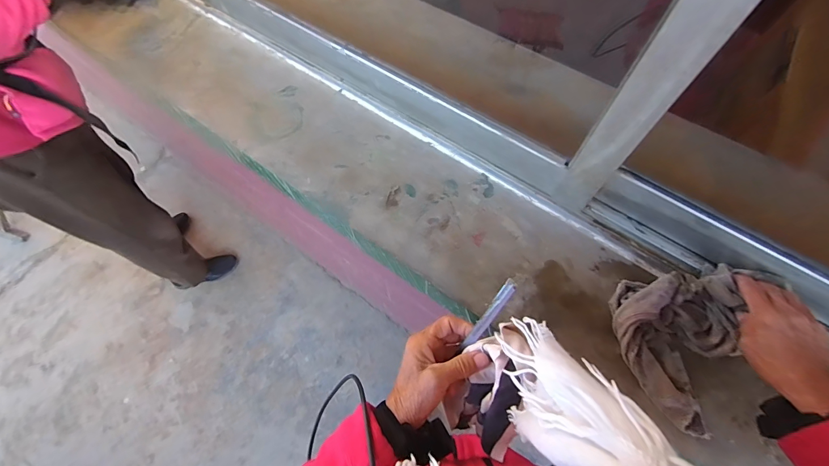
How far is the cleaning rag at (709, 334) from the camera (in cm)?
43.1
